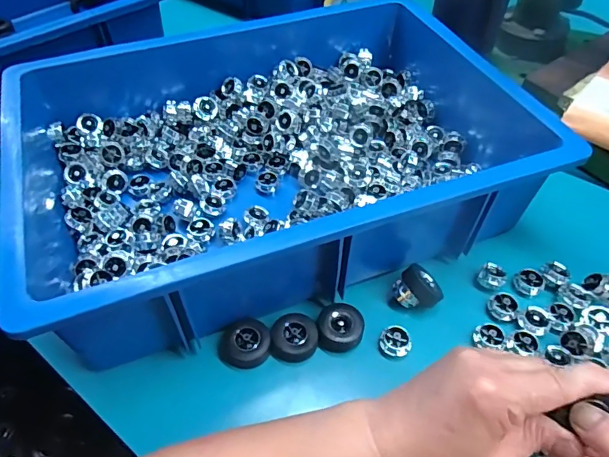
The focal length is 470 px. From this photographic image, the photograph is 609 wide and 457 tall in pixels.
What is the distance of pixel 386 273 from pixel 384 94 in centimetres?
22.7

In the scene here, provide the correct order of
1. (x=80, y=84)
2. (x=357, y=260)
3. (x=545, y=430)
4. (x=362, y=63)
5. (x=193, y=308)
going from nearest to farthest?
(x=545, y=430)
(x=193, y=308)
(x=357, y=260)
(x=80, y=84)
(x=362, y=63)

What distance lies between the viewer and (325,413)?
29.8 cm

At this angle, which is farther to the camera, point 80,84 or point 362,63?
point 362,63

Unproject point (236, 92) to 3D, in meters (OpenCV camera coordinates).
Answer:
(-0.077, -0.153, 0.530)

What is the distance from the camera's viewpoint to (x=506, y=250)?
471 mm

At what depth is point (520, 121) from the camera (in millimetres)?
439

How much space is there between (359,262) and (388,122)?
19.7cm

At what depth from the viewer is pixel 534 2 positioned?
588mm

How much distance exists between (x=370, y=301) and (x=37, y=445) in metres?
0.401

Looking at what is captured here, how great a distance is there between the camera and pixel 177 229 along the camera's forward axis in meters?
0.440

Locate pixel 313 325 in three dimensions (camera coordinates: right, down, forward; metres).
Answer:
(0.007, 0.079, 0.387)

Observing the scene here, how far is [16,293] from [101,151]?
0.779 feet

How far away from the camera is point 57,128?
0.482m

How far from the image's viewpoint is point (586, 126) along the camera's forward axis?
493 mm

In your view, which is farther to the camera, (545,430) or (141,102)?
(141,102)

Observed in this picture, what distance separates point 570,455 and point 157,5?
2.075ft

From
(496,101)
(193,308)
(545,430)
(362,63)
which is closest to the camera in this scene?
(545,430)

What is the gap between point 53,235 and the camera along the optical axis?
426mm

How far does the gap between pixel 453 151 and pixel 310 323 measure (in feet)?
0.836

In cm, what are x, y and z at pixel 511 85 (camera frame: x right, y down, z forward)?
(19.8, -13.7, 45.1)

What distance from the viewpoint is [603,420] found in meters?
0.257
